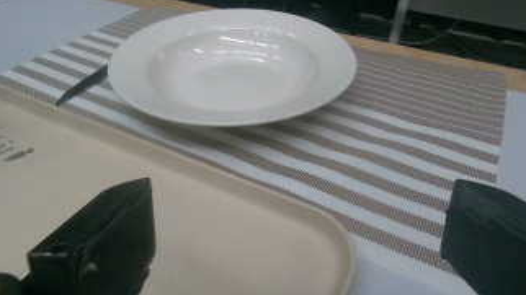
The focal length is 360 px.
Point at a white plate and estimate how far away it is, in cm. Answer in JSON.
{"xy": [227, 67], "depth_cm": 35.1}
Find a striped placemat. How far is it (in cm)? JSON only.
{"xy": [368, 158], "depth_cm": 26.7}
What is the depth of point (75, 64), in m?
0.37
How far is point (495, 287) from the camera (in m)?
0.07
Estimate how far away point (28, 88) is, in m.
0.34
